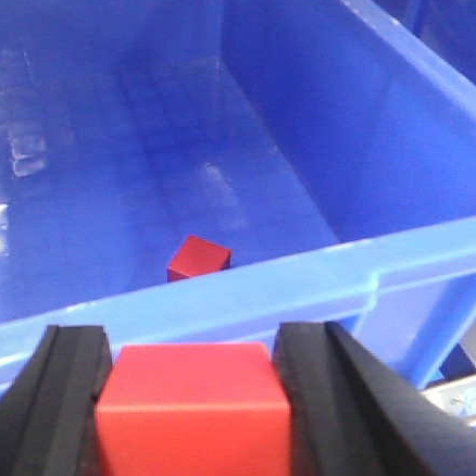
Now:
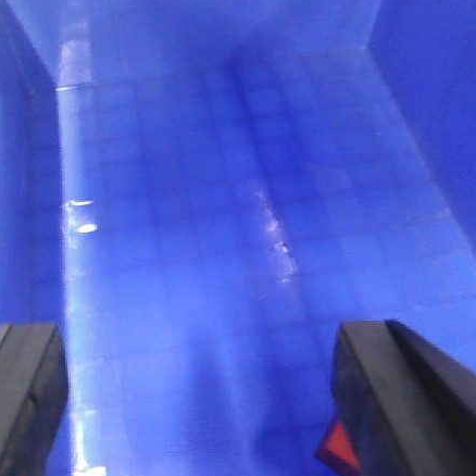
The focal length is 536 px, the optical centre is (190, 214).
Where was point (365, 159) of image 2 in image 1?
[217, 122]
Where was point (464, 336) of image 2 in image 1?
[282, 216]
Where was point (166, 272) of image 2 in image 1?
[61, 200]
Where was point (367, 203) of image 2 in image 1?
[217, 148]
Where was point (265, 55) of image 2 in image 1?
[141, 62]
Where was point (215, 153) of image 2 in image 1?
[103, 127]
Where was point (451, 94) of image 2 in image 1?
[260, 59]
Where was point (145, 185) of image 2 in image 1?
[46, 150]
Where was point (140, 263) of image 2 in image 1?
[40, 196]
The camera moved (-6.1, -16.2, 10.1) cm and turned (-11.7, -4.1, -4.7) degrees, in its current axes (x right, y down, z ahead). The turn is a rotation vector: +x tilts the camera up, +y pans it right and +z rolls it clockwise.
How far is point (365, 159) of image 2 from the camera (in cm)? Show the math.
In image 1: (217, 122)
Lens distortion: small
Without the rotation = (217, 122) rotated by (11.7, 4.1, 4.7) degrees = (271, 7)
Parallax in y = 7 - 159 = -152 px
Pixels from centre = 7 - 214 = -207 px
Depth = (focal length * move down - pixels from centre * move ahead) / parallax = (536 * (-16.2) - (-207) * 10.1) / (-152) = (-8683.2 - (-2090.7)) / (-152) = -6592.5 / (-152) = 43.4 cm
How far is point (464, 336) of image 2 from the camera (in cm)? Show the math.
In image 1: (282, 216)
Lens distortion: small
Without the rotation = (282, 216) rotated by (11.7, 4.1, 4.7) degrees = (328, 114)
Parallax in y = 114 - 336 = -222 px
Pixels from centre = 114 - 214 = -100 px
Depth = (focal length * move down - pixels from centre * move ahead) / parallax = (536 * (-16.2) - (-100) * 10.1) / (-222) = (-8683.2 - (-1010)) / (-222) = -7673.2 / (-222) = 34.6 cm
